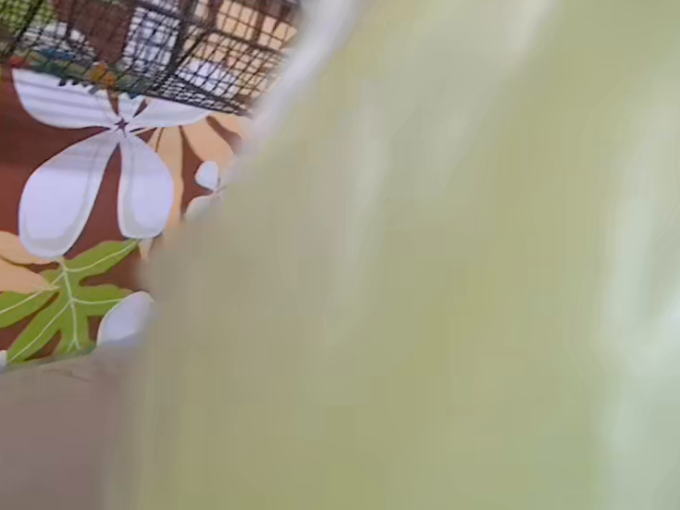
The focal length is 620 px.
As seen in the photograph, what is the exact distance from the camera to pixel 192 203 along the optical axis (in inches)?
27.31

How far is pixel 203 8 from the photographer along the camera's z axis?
577mm

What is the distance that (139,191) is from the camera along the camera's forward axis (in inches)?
24.25

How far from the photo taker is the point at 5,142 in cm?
46.9

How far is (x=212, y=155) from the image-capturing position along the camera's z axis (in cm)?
68.6

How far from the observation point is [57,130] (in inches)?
19.88

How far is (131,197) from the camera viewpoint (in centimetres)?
61.0

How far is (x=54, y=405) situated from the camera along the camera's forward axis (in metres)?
0.505
